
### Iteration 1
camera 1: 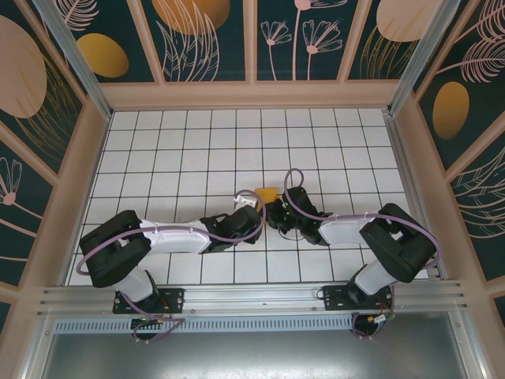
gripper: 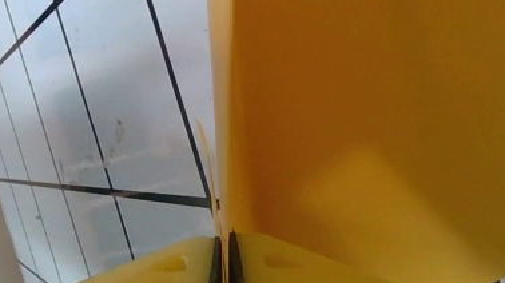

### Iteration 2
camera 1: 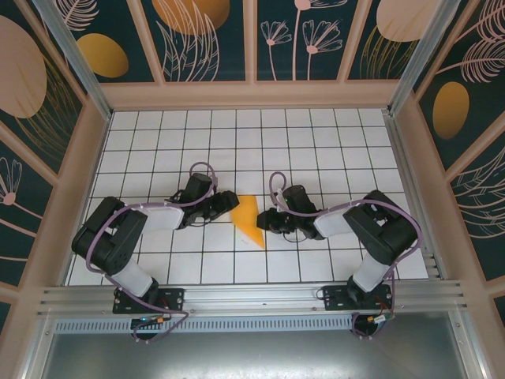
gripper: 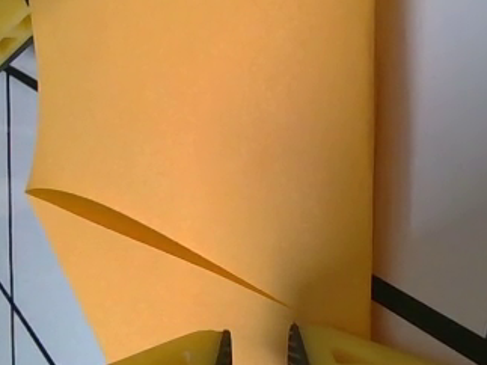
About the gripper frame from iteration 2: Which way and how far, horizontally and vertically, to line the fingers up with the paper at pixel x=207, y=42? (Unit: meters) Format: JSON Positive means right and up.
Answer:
{"right_m": -0.009, "up_m": 0.042}
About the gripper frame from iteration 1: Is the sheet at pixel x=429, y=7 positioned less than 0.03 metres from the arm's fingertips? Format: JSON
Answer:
{"answer": false}
